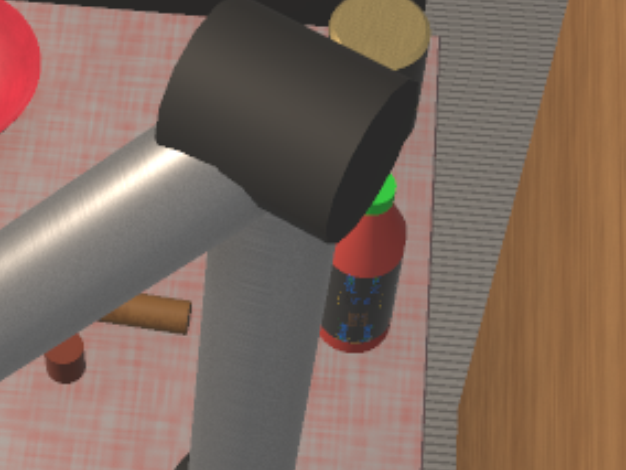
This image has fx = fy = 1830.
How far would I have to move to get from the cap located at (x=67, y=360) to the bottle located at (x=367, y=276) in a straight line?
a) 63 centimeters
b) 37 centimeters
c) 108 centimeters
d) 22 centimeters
d
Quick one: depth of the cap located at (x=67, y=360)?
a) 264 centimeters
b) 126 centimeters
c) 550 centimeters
b
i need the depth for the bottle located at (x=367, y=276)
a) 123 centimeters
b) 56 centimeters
a
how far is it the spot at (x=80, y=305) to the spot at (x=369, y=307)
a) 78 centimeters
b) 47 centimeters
b
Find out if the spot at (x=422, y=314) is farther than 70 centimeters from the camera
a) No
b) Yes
b
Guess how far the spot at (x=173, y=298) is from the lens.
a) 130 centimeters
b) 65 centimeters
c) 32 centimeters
a
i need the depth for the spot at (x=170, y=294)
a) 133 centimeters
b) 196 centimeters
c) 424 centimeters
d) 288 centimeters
a
